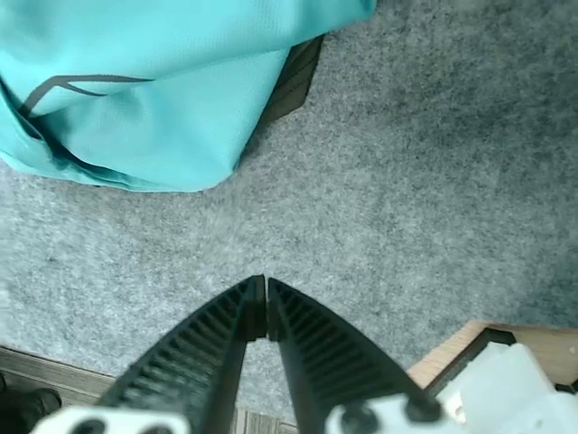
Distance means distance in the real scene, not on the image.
### How far do you reckon pixel (451, 367) is from pixel (312, 178)?
I'd say 5.0 in.

### distance pixel (542, 236) and pixel (19, 232)
About 12.4 in apart.

### What's the z-distance of pixel (312, 178) from the camera?
Estimated at 8.7 in.

### What's the camera's distance to pixel (41, 331)?
Depth: 11.5 in.

### distance camera pixel (451, 367)
It's about 8.8 in away.

### Determine whether pixel (19, 232) or pixel (542, 236) is closer to the camera.
That would be pixel (542, 236).

